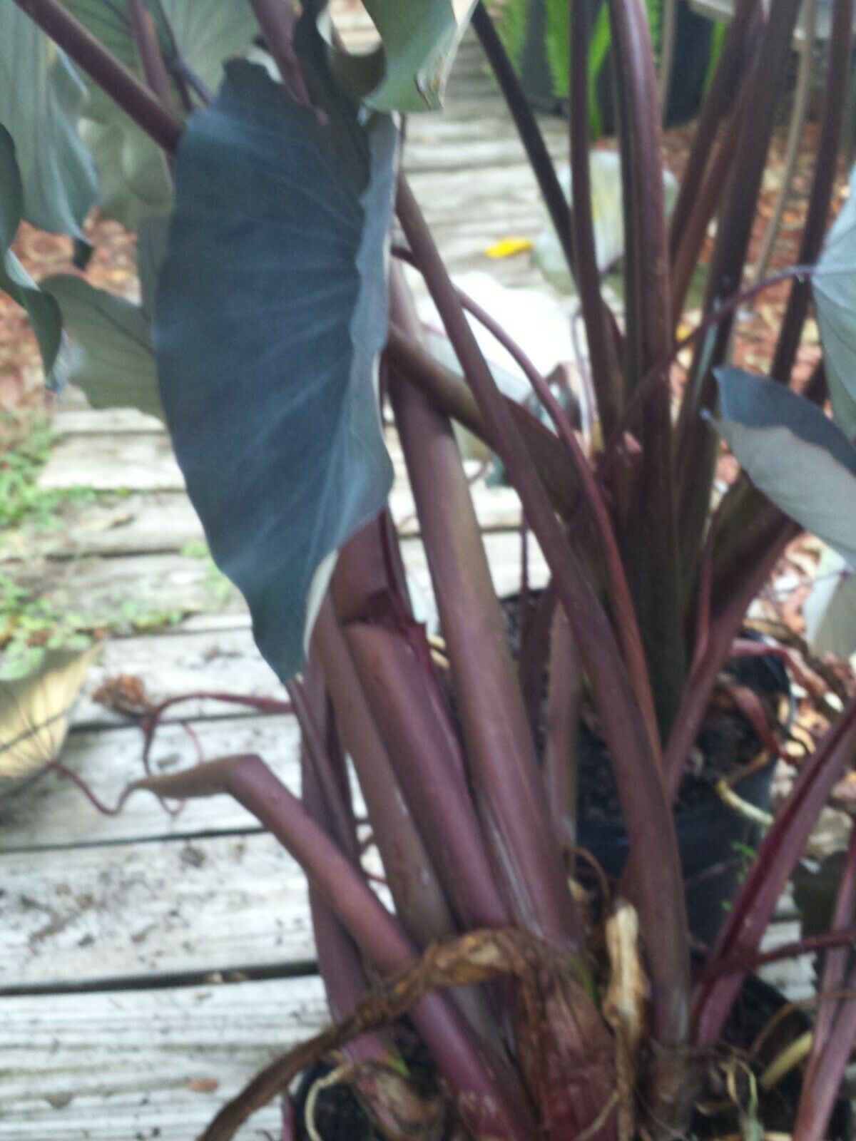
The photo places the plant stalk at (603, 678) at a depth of 1076 mm.
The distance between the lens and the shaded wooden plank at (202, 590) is 2105 mm.
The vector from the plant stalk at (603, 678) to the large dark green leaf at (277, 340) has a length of 341 mm.
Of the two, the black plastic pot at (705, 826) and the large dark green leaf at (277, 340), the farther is the black plastic pot.
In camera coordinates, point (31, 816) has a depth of 1715 mm.
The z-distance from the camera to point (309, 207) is 937 mm.
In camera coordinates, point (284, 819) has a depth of 1147 mm.
